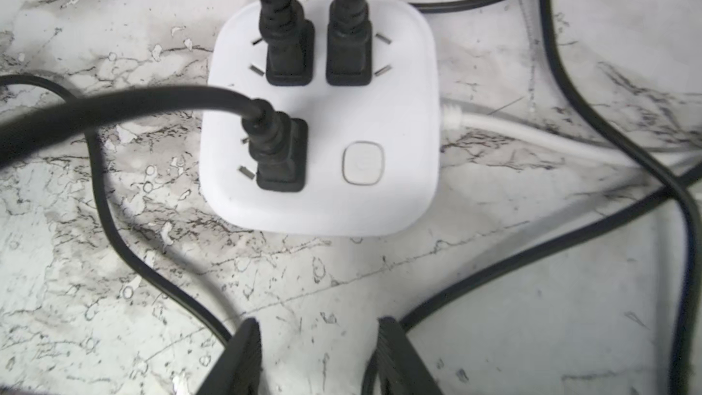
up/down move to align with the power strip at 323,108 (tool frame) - 44 millimeters up
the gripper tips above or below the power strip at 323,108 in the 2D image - below
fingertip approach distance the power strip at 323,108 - 66 millimeters
